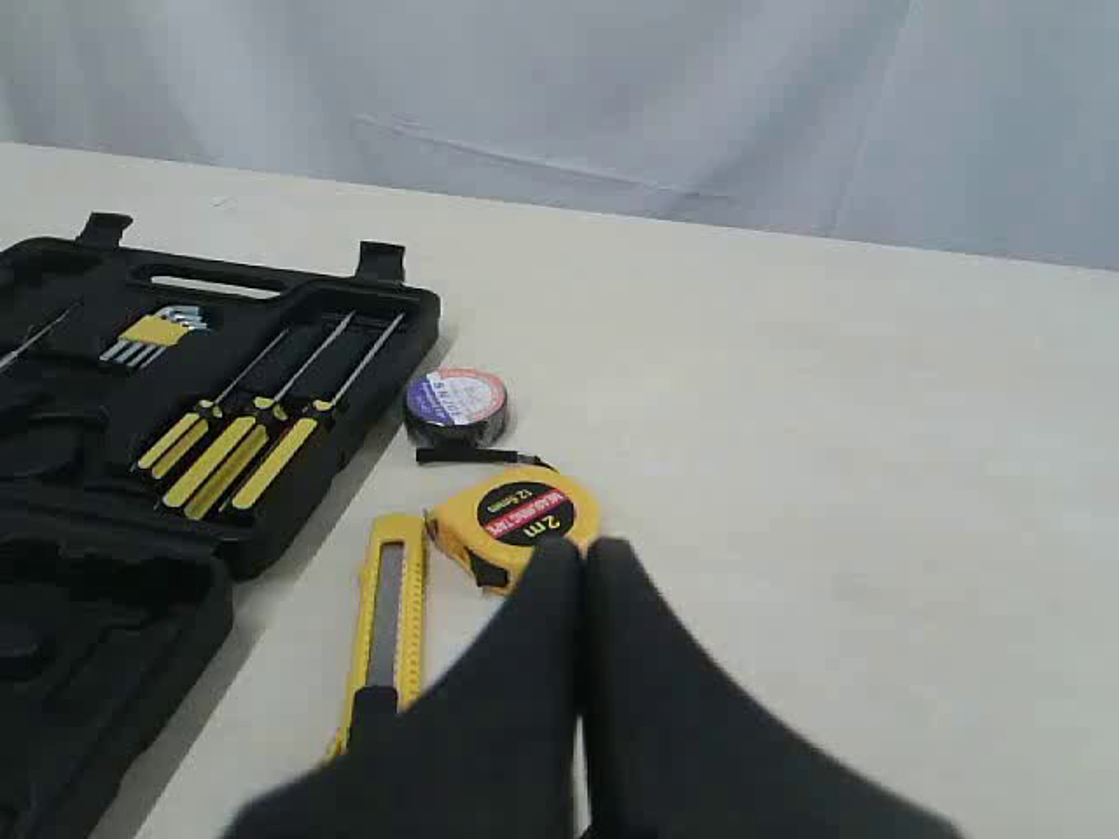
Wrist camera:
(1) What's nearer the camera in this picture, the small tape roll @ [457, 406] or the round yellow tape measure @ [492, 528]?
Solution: the round yellow tape measure
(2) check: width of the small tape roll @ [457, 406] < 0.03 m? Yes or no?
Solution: no
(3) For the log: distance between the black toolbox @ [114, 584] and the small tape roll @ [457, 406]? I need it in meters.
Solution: roughly 0.166 m
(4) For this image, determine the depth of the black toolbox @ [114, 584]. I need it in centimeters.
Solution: roughly 32.4 cm
